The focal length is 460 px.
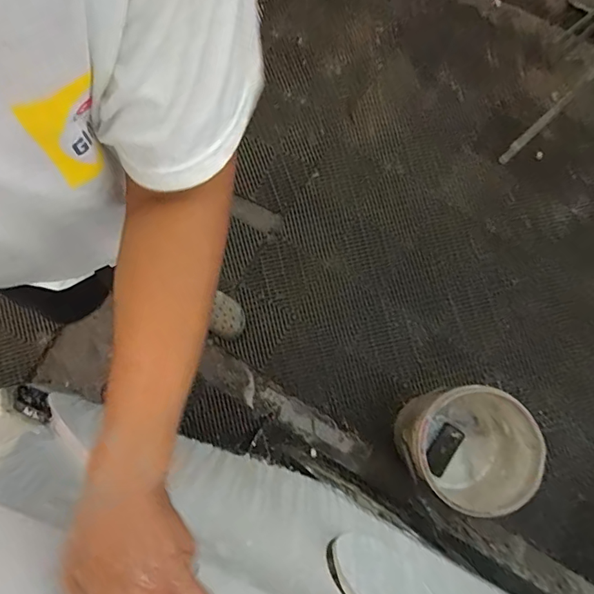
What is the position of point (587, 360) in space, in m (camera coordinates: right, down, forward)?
(0.913, 0.202, 1.523)

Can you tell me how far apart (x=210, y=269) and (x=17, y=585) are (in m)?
0.32

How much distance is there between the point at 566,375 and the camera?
1499mm

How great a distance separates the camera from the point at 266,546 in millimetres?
525

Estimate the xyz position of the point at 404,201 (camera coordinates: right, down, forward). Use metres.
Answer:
(0.353, -0.317, 1.567)

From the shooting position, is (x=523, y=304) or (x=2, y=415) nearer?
(x=2, y=415)

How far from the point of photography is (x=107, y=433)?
13.31 inches

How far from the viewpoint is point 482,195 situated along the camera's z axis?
5.145 feet

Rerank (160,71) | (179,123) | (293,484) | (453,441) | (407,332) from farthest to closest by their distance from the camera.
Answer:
(407,332), (453,441), (293,484), (179,123), (160,71)

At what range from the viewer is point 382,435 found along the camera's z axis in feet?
4.72

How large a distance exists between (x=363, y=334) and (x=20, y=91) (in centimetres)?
134.6

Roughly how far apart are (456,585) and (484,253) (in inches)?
43.10

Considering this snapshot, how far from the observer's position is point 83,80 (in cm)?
23.6

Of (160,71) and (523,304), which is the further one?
(523,304)

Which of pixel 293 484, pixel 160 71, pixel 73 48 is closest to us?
pixel 73 48

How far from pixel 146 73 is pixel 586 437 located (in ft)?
5.36

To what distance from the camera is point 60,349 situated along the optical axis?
1397mm

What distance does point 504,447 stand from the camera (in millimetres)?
1273

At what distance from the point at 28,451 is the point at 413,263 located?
126.9 centimetres

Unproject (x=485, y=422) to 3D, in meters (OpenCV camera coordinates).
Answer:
(0.521, 0.349, 1.319)

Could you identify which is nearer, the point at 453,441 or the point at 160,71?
the point at 160,71

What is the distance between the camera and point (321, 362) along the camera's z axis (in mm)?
1457

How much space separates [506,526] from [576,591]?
270 mm
